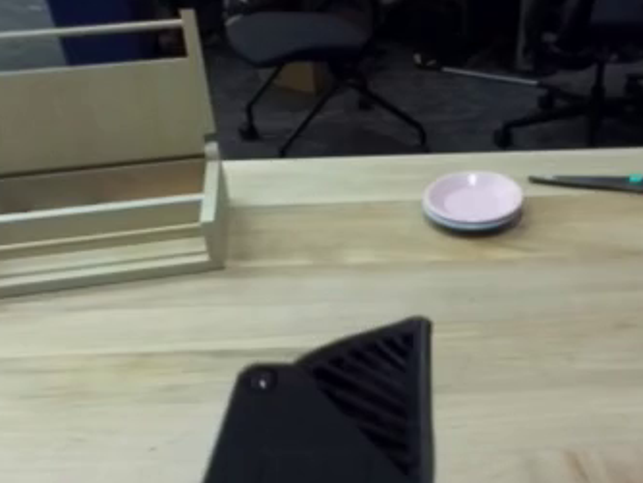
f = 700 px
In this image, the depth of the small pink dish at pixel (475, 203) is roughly 0.56 meters.
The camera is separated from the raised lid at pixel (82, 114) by 0.59 meters.
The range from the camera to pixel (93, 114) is 0.59 meters.
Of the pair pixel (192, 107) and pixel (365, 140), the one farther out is pixel (365, 140).
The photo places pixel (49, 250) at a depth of 0.55 meters.
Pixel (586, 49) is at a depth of 2.10 meters.
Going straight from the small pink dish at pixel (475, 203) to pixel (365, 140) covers 2.03 meters.
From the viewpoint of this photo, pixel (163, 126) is 0.60 meters away.
